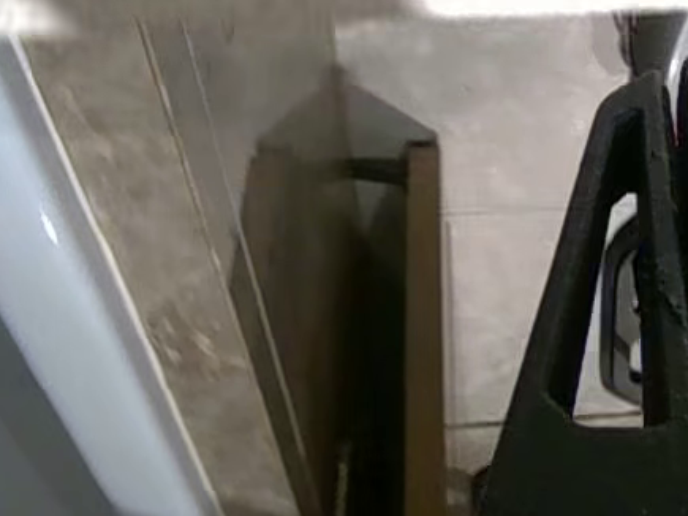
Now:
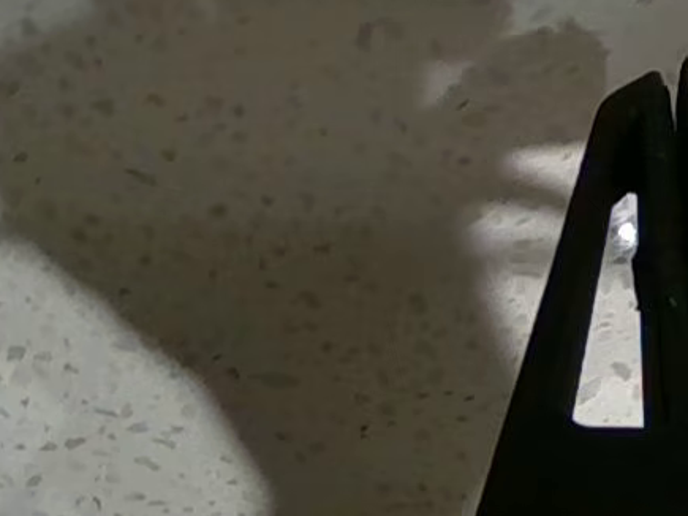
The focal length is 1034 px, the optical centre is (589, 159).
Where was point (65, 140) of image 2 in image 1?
out of view
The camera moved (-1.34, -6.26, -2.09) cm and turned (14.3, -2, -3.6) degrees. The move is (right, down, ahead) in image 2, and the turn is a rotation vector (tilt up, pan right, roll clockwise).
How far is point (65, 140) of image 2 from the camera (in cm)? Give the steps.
Match in image 1: out of view, so can't triangulate
Depth by eye ~ 18.9 cm
